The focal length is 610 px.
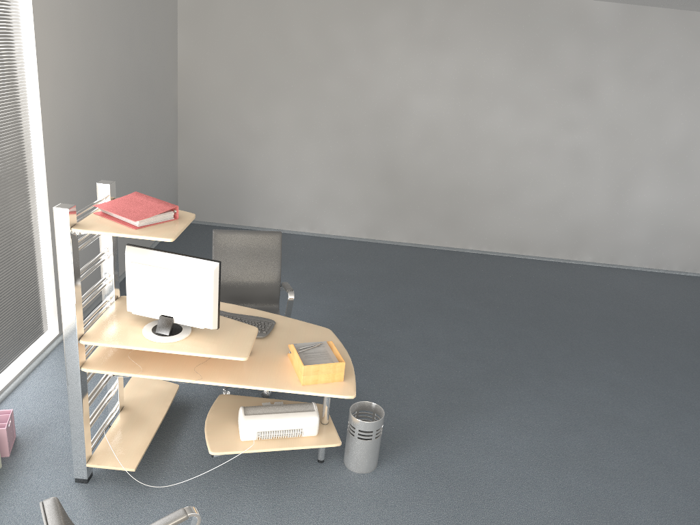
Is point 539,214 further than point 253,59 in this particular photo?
Yes

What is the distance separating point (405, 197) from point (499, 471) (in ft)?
13.7

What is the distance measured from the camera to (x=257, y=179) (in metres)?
7.35

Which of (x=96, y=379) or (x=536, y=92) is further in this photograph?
(x=536, y=92)

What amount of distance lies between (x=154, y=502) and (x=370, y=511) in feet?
3.80

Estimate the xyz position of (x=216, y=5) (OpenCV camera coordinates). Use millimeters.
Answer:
(-1469, -2821, 6663)

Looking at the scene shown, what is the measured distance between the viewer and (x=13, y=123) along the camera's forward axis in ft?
12.7

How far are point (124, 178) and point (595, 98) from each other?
16.9ft

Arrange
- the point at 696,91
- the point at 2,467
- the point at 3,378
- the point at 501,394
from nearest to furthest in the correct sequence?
the point at 2,467 < the point at 3,378 < the point at 501,394 < the point at 696,91

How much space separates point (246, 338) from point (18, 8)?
259 centimetres

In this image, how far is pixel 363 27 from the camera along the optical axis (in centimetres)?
670

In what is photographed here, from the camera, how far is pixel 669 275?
7.52m

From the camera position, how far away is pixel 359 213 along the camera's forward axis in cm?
746

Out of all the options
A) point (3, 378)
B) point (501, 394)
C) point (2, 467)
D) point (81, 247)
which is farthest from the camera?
point (501, 394)

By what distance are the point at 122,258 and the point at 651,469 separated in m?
4.76

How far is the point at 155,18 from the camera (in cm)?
603

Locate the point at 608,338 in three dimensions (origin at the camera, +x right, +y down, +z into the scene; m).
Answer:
(2.42, 0.71, 5.66)

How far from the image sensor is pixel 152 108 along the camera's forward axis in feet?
20.4

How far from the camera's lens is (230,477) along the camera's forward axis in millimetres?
3465

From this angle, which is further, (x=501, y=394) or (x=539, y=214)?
(x=539, y=214)

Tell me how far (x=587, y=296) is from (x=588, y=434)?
2697 millimetres

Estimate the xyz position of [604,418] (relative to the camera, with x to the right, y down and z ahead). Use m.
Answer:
(1.86, 1.13, 4.42)

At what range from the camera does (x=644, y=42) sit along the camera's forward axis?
21.9 ft
